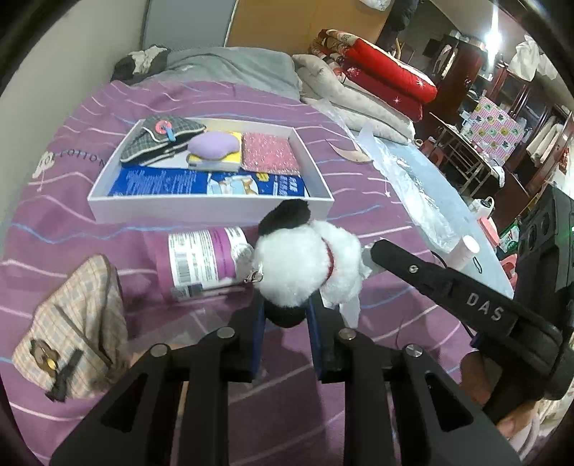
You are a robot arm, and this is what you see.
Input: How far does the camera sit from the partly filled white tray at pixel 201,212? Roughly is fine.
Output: 8 inches
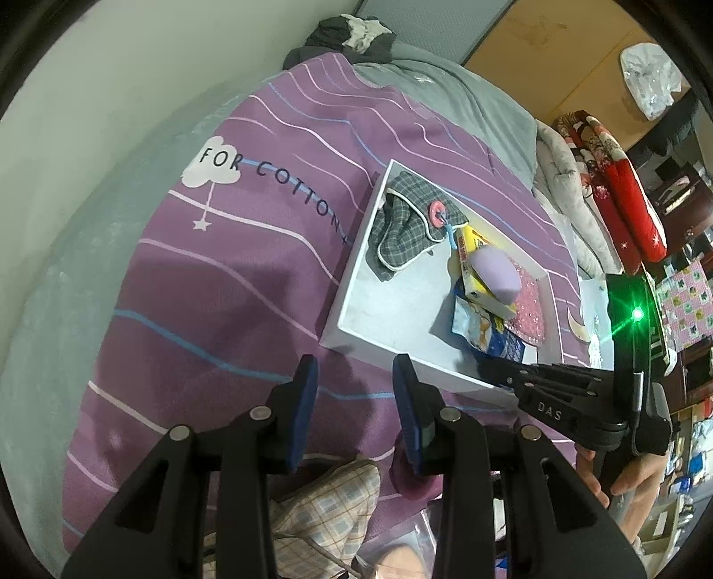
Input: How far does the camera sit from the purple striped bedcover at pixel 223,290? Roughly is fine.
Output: 5 inches
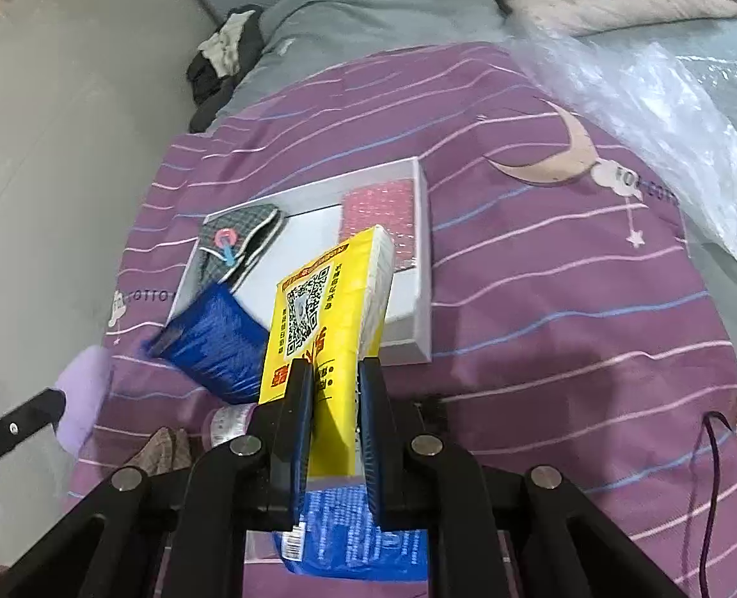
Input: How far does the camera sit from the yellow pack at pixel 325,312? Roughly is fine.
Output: 5 inches
